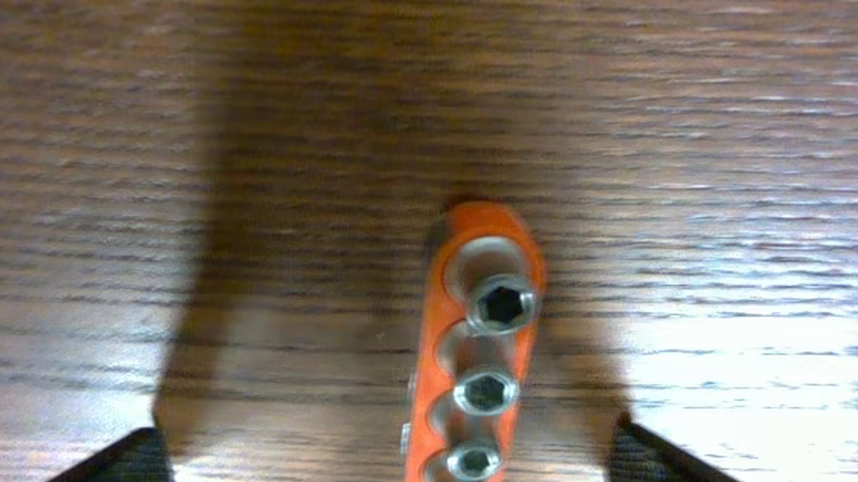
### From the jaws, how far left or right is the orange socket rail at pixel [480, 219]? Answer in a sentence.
The lateral move that lines the hand up with the orange socket rail at pixel [480, 219] is 13 mm right.

